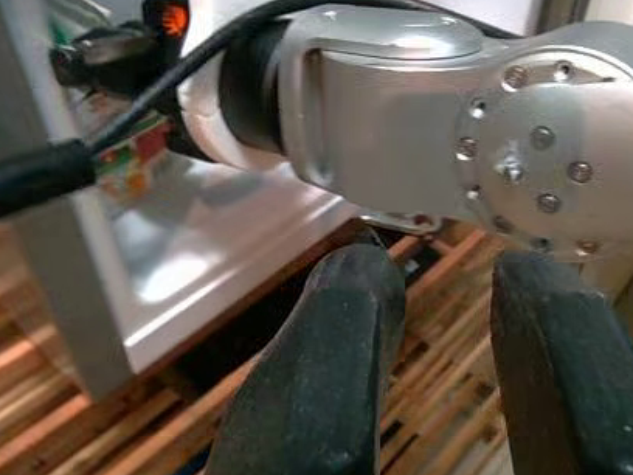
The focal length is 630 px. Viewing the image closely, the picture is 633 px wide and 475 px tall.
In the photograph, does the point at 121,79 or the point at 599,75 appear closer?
the point at 599,75

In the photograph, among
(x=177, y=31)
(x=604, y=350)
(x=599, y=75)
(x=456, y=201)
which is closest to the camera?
(x=604, y=350)

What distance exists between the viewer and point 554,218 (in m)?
0.15

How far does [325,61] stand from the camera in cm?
17.1

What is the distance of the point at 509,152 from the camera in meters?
0.15

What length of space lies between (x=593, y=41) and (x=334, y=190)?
88mm

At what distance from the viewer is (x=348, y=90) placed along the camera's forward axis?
17.0cm

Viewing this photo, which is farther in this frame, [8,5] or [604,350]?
[8,5]

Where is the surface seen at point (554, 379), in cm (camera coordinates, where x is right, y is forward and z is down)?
(2.5, 6.4, 1.5)

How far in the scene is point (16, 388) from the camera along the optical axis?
327 mm

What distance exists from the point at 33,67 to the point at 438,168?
13.0 cm

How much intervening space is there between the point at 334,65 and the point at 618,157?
7.7cm

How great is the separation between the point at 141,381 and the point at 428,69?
237 mm

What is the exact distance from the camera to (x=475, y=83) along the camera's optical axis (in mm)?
147

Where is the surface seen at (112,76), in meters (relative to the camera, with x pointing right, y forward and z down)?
(-0.065, 0.208, -0.051)

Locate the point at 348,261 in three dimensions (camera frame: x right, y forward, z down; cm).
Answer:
(0.5, 9.1, 0.3)

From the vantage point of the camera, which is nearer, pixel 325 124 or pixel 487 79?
pixel 487 79

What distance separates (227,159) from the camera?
0.22 meters

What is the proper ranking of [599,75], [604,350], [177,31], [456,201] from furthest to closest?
[177,31]
[456,201]
[599,75]
[604,350]

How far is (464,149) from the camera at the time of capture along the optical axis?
0.514ft

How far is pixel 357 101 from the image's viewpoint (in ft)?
0.56

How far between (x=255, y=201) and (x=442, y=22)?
21.5 cm

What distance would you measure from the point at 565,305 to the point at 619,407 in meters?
0.02
